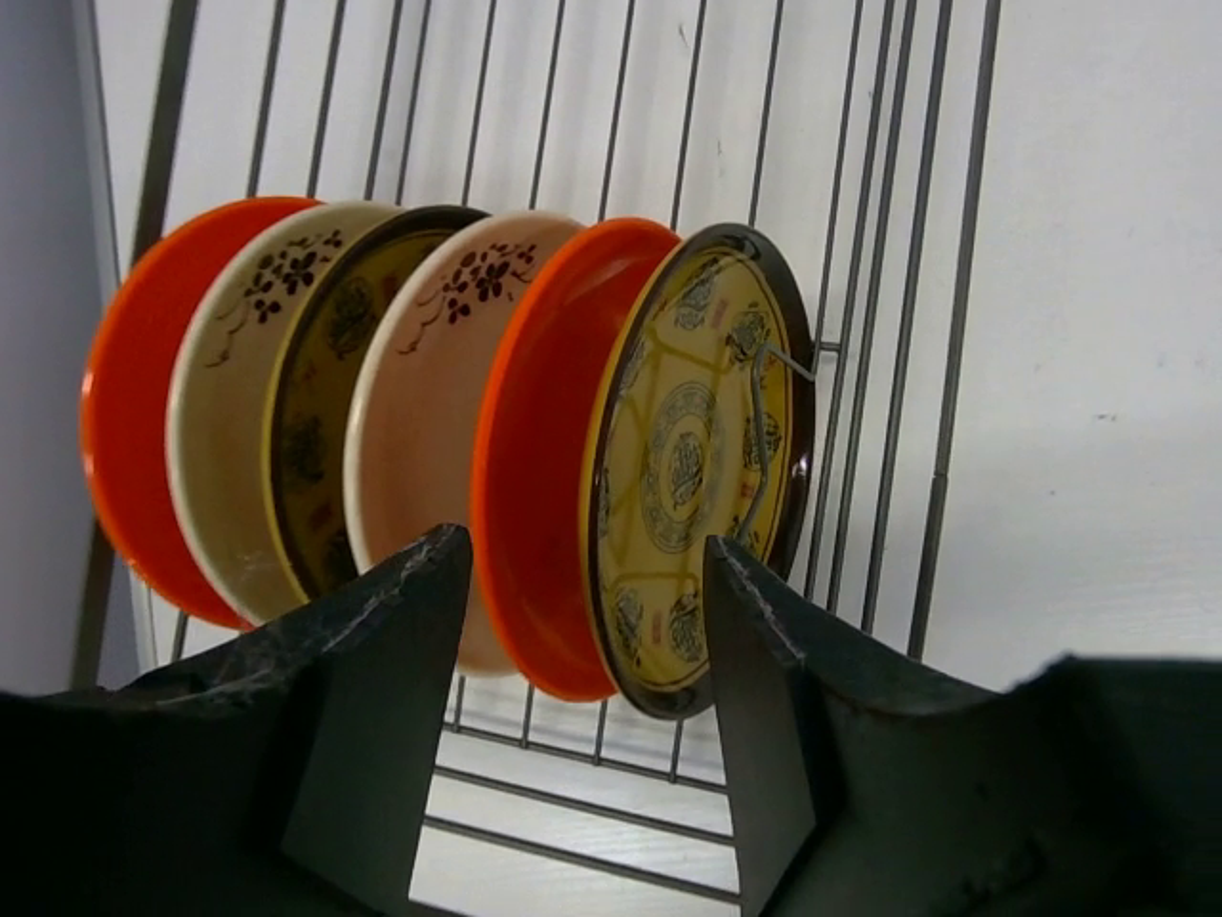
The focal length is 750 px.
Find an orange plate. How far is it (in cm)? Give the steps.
Pixel: (562, 333)
Endpoints: (528, 679), (593, 227)
Size in the image = √((593 − 528)² + (679 − 227)²) = 457 px
Physical size ≈ 12.3 cm
Distance = focal length × physical size / size in the image = 750 × 12.3 / 457 = 20.2 cm
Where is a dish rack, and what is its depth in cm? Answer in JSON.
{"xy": [791, 119], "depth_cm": 30.7}
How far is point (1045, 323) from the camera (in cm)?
28.4
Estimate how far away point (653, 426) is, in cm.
21.7
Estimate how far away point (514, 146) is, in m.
0.332
